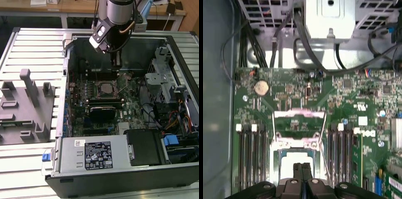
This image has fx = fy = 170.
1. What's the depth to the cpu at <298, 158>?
8.9 inches
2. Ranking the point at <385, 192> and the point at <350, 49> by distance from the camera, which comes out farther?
The point at <350, 49>
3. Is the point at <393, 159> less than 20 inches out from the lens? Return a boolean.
True
